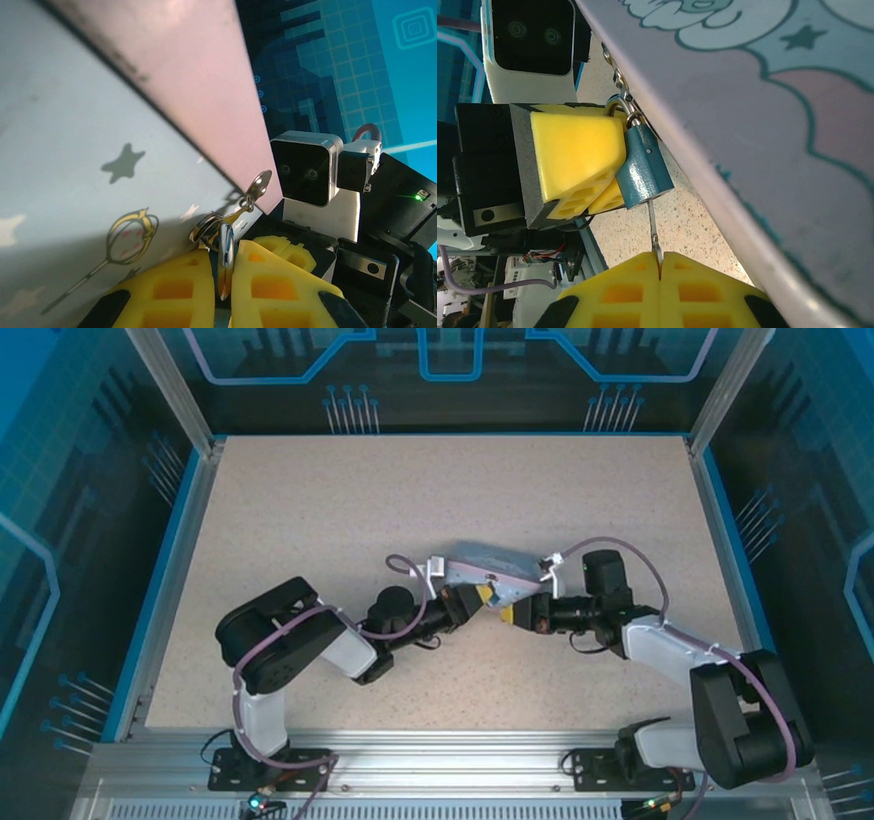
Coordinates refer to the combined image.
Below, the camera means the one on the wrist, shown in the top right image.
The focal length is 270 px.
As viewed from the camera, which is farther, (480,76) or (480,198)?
(480,76)

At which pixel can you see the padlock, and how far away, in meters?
[645,171], 0.088 meters

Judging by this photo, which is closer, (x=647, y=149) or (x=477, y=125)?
(x=647, y=149)

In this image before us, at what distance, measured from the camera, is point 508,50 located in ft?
0.452

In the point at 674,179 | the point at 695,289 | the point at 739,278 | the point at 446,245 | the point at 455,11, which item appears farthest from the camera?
the point at 455,11

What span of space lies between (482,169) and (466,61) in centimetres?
63.7

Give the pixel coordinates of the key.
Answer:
(653, 229)

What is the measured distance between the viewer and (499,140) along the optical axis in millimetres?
136

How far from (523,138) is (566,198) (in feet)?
0.104

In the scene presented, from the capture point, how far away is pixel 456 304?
3.085 metres

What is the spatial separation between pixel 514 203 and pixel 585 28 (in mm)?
109

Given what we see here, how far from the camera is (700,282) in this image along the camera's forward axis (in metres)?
0.071

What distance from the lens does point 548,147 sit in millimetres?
96

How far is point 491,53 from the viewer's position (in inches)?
5.39

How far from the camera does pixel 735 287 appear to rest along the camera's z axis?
0.218 feet

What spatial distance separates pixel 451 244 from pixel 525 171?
1.206 feet

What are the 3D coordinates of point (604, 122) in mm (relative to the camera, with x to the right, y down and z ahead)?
(-18, -15, 93)

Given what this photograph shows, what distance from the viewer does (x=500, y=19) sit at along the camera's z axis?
0.131 meters

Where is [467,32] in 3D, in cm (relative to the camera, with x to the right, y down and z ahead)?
(-42.2, -30.0, 59.1)
